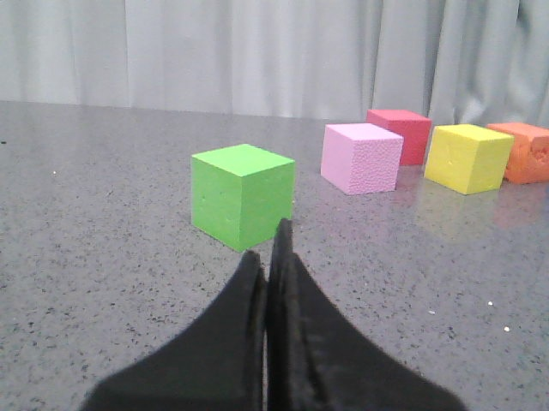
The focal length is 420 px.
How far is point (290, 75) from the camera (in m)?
0.76
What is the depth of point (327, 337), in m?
0.07
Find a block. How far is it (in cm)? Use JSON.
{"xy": [243, 183], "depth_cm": 30.0}
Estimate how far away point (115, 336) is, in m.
0.23
